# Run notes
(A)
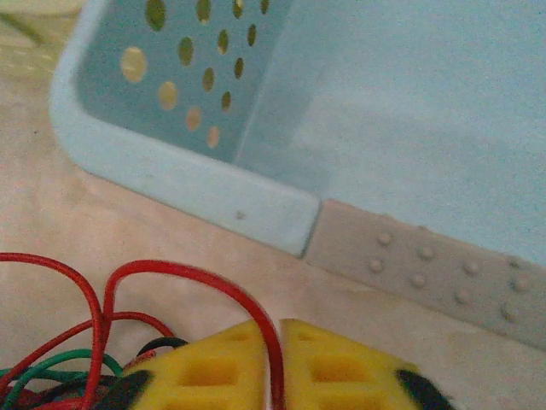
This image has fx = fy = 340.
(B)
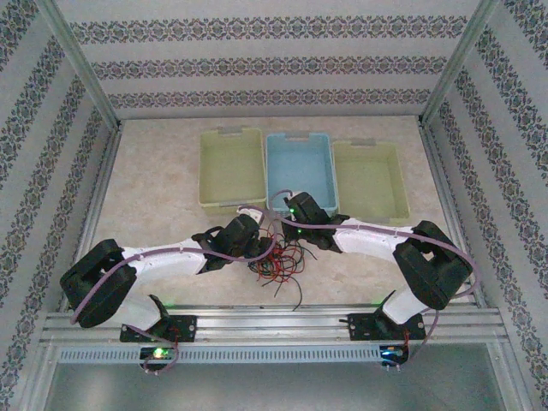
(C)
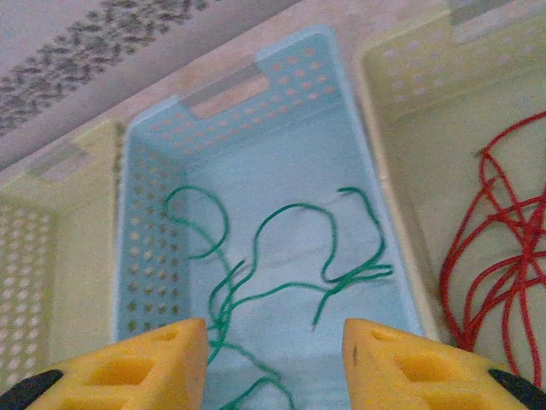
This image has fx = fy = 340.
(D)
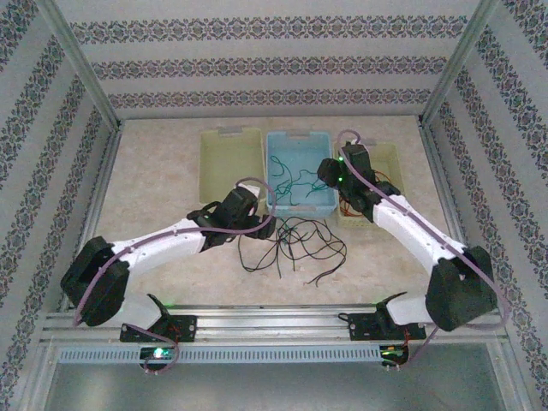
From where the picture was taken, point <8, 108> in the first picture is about 7.6 inches away.
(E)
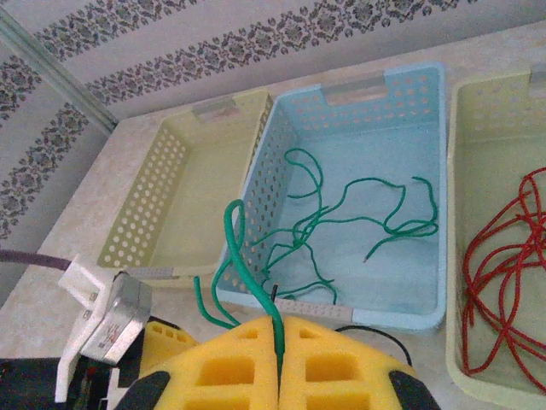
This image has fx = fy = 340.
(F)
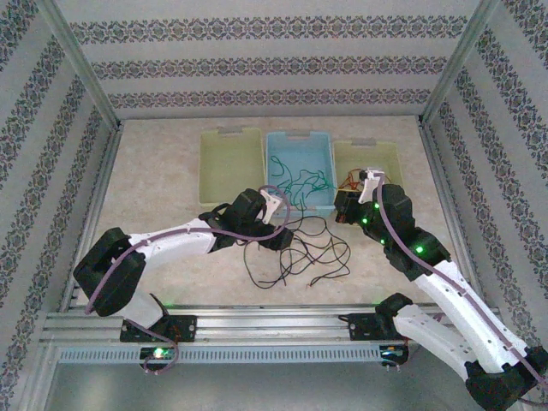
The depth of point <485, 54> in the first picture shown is 5.2 inches.
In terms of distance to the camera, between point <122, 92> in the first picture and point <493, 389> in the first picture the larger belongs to point <493, 389> in the first picture.
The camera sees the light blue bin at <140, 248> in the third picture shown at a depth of 11.3 inches.
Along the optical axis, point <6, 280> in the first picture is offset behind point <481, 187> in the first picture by 1.8 inches.
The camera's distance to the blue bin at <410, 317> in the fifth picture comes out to 9.5 inches.
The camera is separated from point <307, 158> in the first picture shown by 5.6 inches.
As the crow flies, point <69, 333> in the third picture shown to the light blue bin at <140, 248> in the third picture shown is 7.5 inches.
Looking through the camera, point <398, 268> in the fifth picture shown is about 13.6 inches away.
